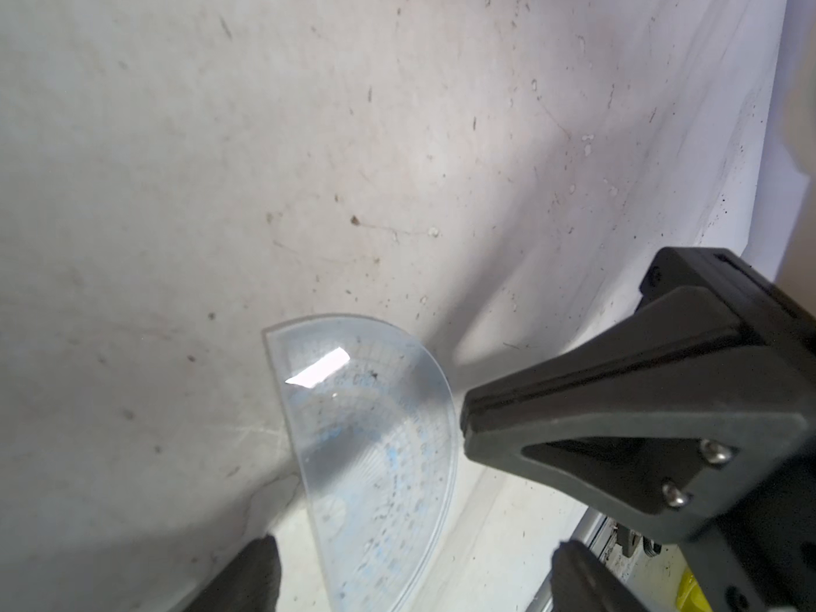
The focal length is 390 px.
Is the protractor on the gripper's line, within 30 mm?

yes

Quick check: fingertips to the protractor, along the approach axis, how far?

25 mm

